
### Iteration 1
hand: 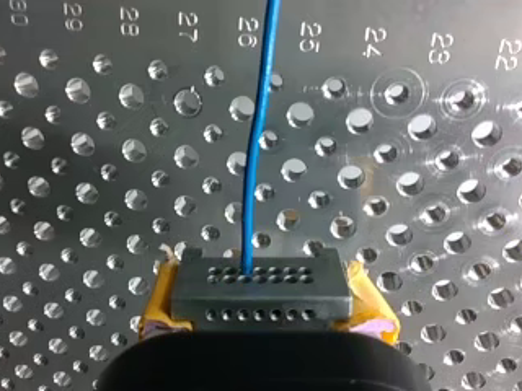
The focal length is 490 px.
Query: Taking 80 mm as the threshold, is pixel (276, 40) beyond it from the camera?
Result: yep
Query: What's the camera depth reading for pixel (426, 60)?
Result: 156 mm

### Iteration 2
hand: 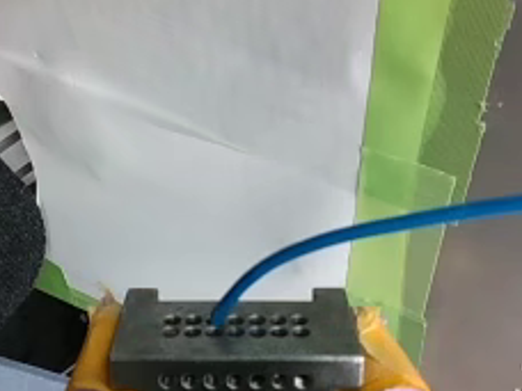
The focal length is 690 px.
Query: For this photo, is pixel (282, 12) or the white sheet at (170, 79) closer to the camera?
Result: pixel (282, 12)
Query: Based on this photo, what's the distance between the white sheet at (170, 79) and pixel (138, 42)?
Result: 23 mm
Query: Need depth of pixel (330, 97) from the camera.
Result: 279 mm
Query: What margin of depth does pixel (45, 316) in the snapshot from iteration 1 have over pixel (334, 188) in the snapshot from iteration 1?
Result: 44 mm
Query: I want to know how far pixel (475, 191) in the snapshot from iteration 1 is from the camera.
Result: 169 mm
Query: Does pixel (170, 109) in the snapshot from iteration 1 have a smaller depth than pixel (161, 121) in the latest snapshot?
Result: yep
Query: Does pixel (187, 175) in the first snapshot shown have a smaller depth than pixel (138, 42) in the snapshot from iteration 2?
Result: yep
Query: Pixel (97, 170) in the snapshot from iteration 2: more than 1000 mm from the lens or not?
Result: nope
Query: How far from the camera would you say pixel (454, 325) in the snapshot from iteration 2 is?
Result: 324 mm
